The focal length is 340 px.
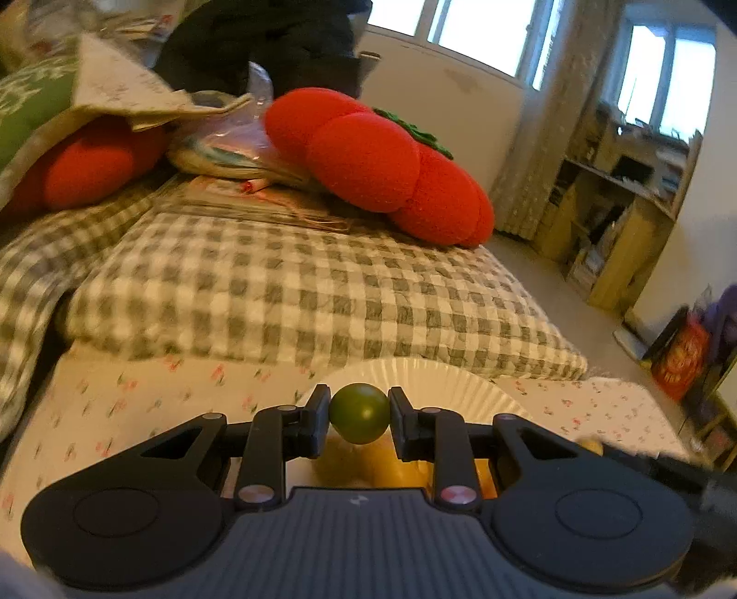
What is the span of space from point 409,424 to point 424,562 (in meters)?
0.06

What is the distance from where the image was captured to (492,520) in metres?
0.05

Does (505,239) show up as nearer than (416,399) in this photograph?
No

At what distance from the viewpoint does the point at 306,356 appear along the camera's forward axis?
11.53 inches

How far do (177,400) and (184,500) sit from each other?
210 millimetres

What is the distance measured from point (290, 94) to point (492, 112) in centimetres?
207.4

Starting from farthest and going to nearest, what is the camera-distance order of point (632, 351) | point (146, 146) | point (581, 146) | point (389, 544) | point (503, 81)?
point (581, 146) > point (503, 81) > point (632, 351) > point (146, 146) > point (389, 544)

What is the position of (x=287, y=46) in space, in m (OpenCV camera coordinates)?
(-0.204, -0.780, 0.756)

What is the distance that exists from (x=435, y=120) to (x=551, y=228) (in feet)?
3.41

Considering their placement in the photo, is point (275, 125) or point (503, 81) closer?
point (275, 125)

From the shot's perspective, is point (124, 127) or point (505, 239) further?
point (505, 239)

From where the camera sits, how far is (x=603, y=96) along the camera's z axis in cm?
162.8

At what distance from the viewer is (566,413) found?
330 mm

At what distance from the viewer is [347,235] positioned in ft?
1.28

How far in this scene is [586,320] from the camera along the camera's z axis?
1422 millimetres

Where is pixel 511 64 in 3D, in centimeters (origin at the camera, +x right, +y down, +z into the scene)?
(104.8, -170.5, 169.6)

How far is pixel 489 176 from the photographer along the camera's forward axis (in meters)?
2.11

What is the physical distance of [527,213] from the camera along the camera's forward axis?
2.01 m

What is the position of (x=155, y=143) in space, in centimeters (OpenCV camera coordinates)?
(-28.9, -24.6, 38.4)

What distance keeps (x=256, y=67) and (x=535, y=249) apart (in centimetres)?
218.6

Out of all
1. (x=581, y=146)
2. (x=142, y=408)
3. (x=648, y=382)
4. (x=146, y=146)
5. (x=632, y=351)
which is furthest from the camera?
(x=581, y=146)

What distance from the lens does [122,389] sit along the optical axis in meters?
0.22

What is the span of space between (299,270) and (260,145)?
25.6 centimetres
